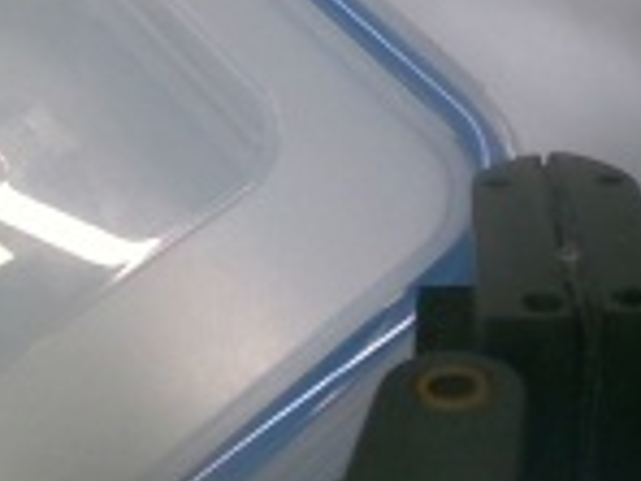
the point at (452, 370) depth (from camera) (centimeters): 7.5
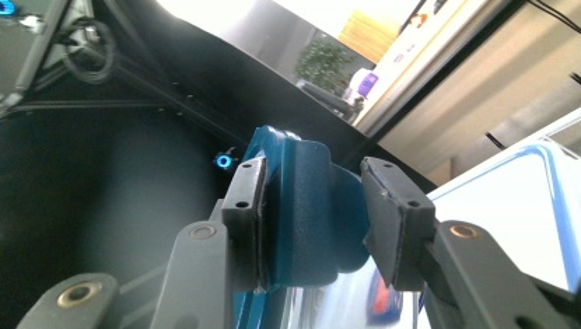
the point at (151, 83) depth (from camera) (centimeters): 138.4
